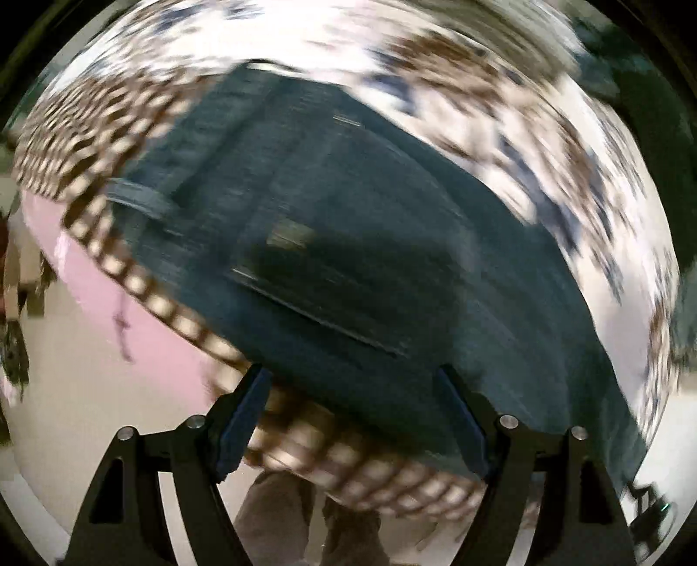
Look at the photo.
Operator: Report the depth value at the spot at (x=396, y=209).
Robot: That's 17.4 centimeters.
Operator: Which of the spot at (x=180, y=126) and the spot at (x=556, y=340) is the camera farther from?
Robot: The spot at (x=556, y=340) is farther.
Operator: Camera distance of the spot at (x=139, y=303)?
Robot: Its depth is about 14.9 centimeters.
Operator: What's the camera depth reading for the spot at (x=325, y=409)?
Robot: Approximately 15.9 centimeters.
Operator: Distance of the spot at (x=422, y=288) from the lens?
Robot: The depth is 17.1 centimeters.
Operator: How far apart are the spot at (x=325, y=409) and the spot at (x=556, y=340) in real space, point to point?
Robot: Estimated: 21.8 centimeters.
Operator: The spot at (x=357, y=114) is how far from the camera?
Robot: 18.2 centimeters.
